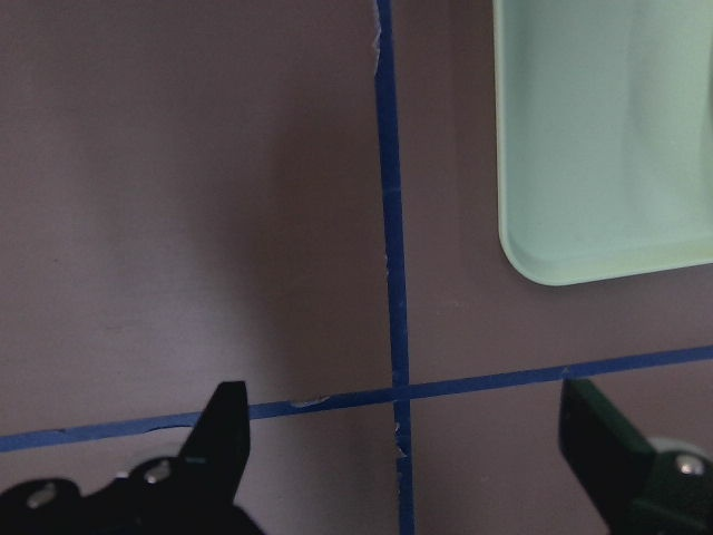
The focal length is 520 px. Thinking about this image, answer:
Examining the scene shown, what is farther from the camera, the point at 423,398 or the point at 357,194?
the point at 423,398

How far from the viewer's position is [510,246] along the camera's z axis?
0.921ft

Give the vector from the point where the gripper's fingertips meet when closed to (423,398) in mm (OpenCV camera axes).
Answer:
(23, 40, 150)

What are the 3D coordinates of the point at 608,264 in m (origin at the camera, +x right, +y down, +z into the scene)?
(0.135, -0.001, 0.289)

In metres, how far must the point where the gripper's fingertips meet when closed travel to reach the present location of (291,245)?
0.129

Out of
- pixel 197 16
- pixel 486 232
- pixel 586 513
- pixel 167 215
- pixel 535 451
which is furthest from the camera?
pixel 586 513

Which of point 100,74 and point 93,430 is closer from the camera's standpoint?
point 100,74

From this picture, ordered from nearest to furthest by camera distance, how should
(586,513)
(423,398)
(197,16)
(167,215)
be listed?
(197,16), (167,215), (423,398), (586,513)

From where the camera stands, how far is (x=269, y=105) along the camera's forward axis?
9.61 inches

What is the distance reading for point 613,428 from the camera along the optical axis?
0.115 m

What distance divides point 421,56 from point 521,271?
0.389ft

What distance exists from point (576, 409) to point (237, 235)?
0.183 m

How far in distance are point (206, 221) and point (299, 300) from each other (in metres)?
0.063

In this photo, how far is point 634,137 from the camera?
0.272 m

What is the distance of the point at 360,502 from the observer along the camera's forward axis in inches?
12.95

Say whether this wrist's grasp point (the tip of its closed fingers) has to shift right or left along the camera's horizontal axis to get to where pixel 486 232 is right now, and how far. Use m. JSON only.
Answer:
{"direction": "right", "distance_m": 0.053}

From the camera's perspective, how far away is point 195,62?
234mm

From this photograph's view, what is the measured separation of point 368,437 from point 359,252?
117mm

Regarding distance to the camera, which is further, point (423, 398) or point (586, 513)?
point (586, 513)

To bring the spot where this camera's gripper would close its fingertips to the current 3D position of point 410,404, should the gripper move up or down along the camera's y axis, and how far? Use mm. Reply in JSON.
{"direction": "down", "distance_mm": 43}

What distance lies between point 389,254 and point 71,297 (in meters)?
0.162

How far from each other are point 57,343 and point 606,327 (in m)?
0.305

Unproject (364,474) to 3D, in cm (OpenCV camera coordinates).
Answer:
(-0.1, 12.9, 32.2)

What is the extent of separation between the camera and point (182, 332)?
0.905ft

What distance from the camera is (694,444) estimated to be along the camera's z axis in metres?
0.350

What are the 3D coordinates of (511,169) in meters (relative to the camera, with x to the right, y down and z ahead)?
(0.076, -0.050, 0.270)

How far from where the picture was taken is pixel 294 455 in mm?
311
